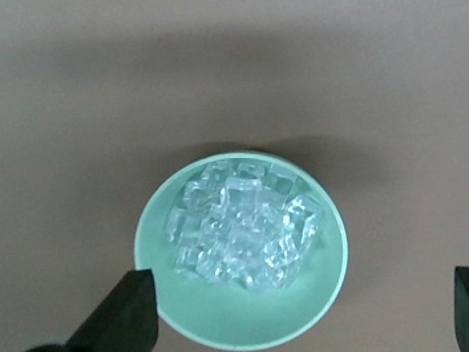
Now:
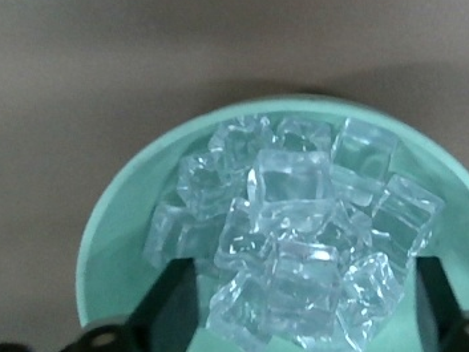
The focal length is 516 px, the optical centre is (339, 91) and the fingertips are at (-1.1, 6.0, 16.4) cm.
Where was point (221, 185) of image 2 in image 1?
[206, 196]
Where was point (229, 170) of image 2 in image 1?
[211, 188]
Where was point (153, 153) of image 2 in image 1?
[171, 181]
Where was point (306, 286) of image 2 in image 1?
[248, 249]
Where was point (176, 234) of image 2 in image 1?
[182, 223]
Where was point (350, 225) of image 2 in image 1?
[271, 217]
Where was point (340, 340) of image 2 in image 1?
[266, 280]
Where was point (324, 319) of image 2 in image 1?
[257, 268]
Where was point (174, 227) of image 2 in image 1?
[181, 219]
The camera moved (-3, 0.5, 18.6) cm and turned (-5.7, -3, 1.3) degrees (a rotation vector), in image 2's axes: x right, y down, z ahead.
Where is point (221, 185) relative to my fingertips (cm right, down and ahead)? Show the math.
Match in image 1: (206, 196)
Lens distortion: small
Corrected for the turn = (206, 196) rotated by (5.7, 3, -1.3) degrees = (238, 145)
Shift in y = 145 - 185 = -40 px
Pixels from centre = 145 - 91 = 54 px
Depth = (focal length * move down - pixels from centre * move ahead) / shift = (516 * 0.5 - 54 * 18.6) / (-40) = (258 - 1004.4) / (-40) = -746.4 / (-40) = 18.7 cm
Right of the camera = (x - centre x) * depth / focal length = (221 - 339) * 18.7 / 516 = -4.3 cm
Down from the camera = (y - centre y) * depth / focal length = (185 - 91) * 18.7 / 516 = 3.4 cm
From the fingertips = (right, down, depth) - fingertips = (-4.3, 3.4, 18.7) - (-1.1, 6.0, 16.4) = (-3.2, -2.6, 2.3) cm
Between the fingers? no
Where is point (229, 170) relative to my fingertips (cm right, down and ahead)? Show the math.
Match in image 1: (211, 188)
Lens distortion: small
Corrected for the turn = (211, 188) rotated by (5.7, 3, -1.3) degrees = (242, 137)
Shift in y = 137 - 170 = -33 px
Pixels from centre = 137 - 91 = 46 px
Depth = (focal length * move down - pixels from centre * move ahead) / shift = (516 * 0.5 - 46 * 18.6) / (-33) = (258 - 855.6) / (-33) = -597.6 / (-33) = 18.1 cm
Right of the camera = (x - centre x) * depth / focal length = (229 - 339) * 18.1 / 516 = -3.9 cm
Down from the camera = (y - centre y) * depth / focal length = (170 - 91) * 18.1 / 516 = 2.8 cm
From the fingertips = (right, down, depth) - fingertips = (-3.9, 2.8, 18.1) - (-1.1, 6.0, 16.4) = (-2.8, -3.2, 1.7) cm
Between the fingers? no
